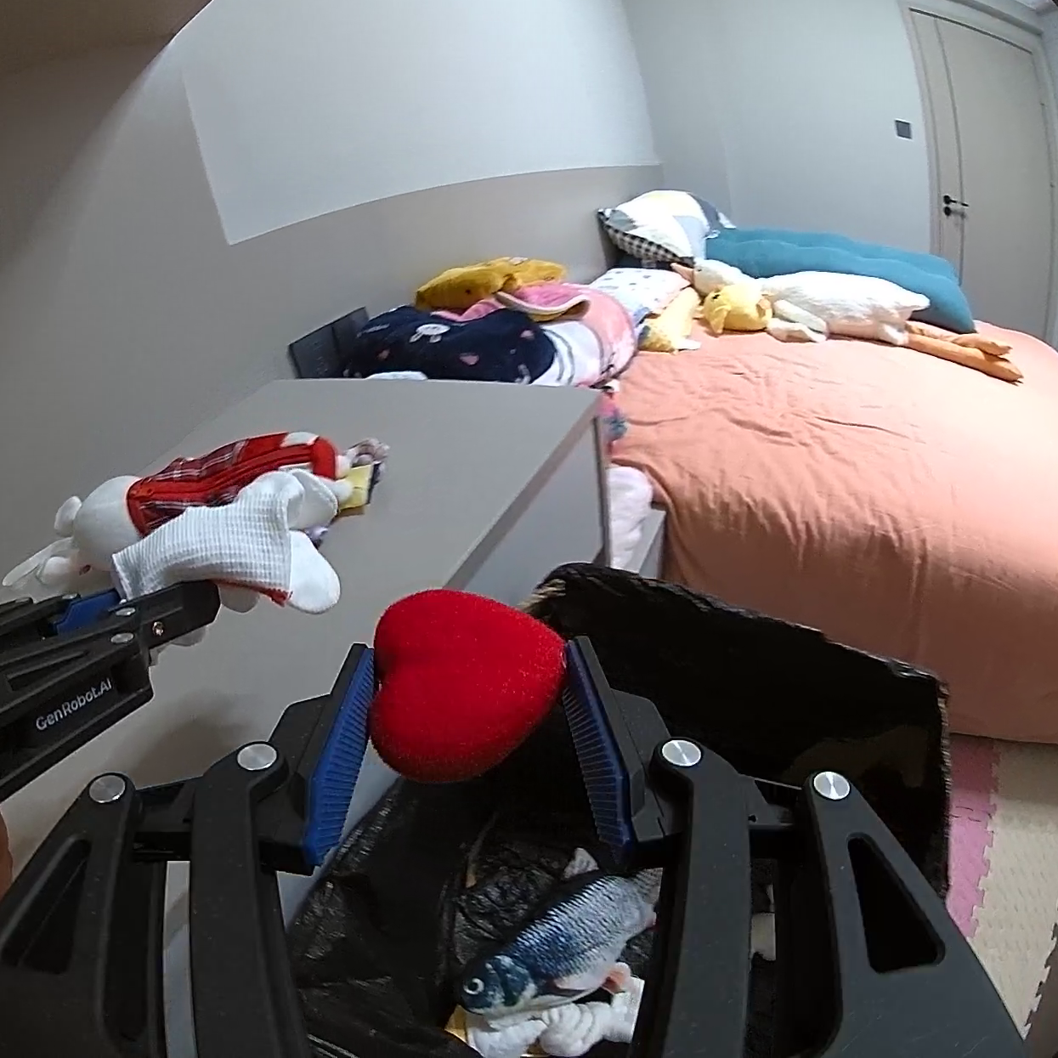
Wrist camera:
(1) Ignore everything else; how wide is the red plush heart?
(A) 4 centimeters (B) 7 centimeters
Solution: (A)
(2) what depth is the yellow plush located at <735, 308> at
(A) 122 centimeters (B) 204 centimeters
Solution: (A)
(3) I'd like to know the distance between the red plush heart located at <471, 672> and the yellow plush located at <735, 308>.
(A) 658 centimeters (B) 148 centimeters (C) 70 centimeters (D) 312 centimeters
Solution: (B)
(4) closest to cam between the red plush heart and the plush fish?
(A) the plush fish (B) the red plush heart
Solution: (B)
